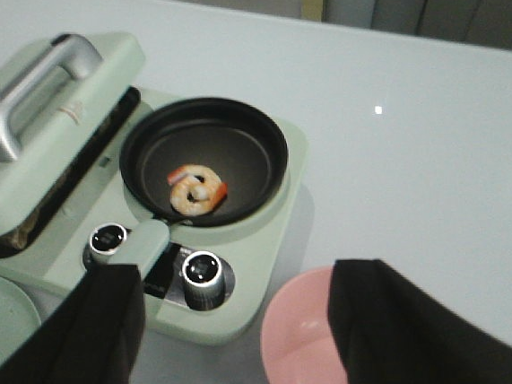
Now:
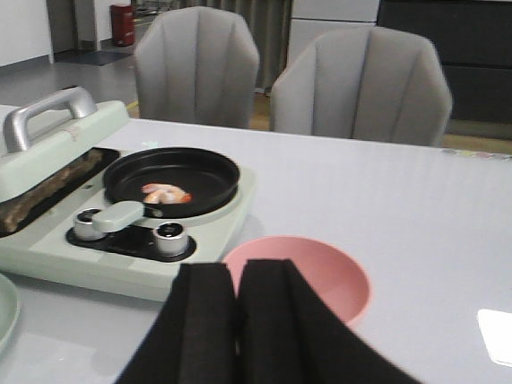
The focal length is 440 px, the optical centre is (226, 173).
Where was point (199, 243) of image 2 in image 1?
[238, 276]
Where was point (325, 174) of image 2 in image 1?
[392, 104]
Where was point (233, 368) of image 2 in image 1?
on the gripper
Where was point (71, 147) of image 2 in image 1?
[73, 135]
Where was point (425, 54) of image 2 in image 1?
out of view
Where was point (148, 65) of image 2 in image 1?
out of view
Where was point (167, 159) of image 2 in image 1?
[198, 114]
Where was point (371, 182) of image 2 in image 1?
[450, 120]
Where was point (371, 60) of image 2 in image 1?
out of view
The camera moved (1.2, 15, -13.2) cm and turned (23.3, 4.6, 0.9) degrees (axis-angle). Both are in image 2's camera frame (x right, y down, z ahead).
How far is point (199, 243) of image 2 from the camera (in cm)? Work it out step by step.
Match in image 1: (238, 276)
Lens distortion: small
With the camera's turn undone = (238, 276) rotated by (-23.3, -4.6, -0.9) degrees = (204, 499)
Parallax in y = 499 − 243 = 256 px
Pixels from centre = 499 − 173 = 326 px
Depth = (focal length × move down − pixels from centre × move ahead) ÷ parallax = (440 × 15 − 326 × (-13.2)) ÷ 256 = (6600 − (-4303.2)) ÷ 256 = 10903.2 ÷ 256 = 42.6 cm
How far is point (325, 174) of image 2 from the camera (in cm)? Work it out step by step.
Match in image 1: (392, 104)
Lens distortion: small
With the camera's turn undone = (392, 104) rotated by (-23.3, -4.6, -0.9) degrees = (355, 283)
Parallax in y = 283 − 174 = 109 px
Pixels from centre = 283 − 173 = 110 px
Depth = (focal length × move down − pixels from centre × move ahead) ÷ parallax = (440 × 15 − 110 × (-13.2)) ÷ 109 = (6600 − (-1452)) ÷ 109 = 8052 ÷ 109 = 73.9 cm
